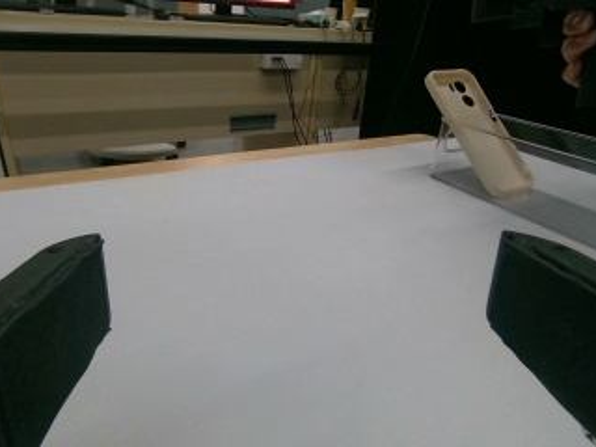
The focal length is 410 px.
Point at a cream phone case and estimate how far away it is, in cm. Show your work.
Location: (453, 88)
Edges: (444, 71), (516, 195)
Size in pixels = √((516 - 444)² + (195 - 71)²) = 143 px
Physical size ≈ 17.4 cm
Distance = focal length · physical size / size in pixels = 410 · 17.4 / 143 = 49.9 cm
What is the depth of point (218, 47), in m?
1.150
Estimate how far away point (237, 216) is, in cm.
37.1
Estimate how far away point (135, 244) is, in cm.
31.7
